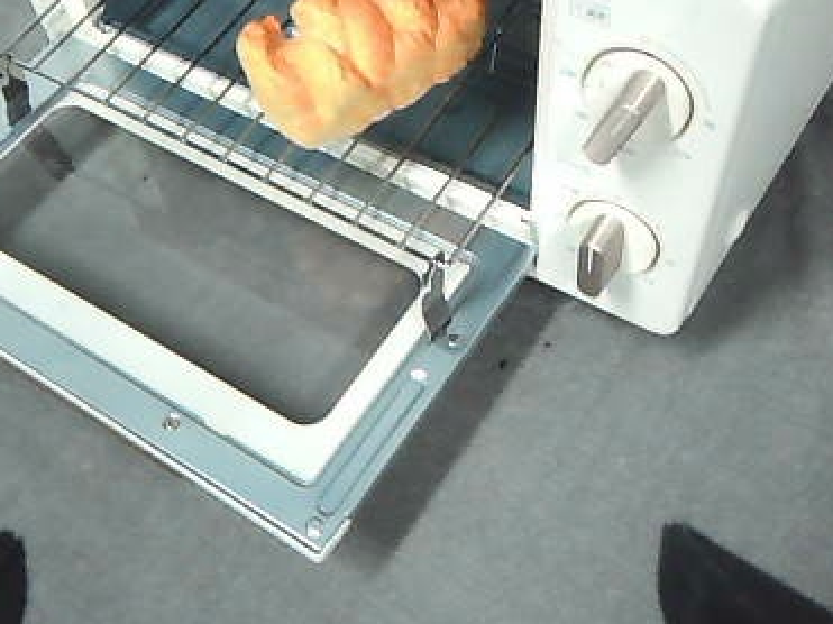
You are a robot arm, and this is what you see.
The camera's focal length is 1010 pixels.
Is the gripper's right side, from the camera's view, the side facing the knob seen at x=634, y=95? yes
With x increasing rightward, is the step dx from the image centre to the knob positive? yes
